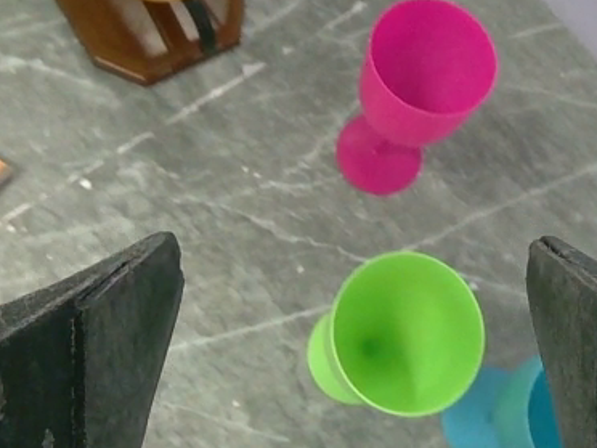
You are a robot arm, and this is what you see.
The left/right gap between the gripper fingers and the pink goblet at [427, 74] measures 3.8 cm right.
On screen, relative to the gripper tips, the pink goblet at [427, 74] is higher.
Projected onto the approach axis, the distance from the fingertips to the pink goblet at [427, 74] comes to 25.8 cm.
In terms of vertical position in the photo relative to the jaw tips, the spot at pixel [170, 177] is further up.
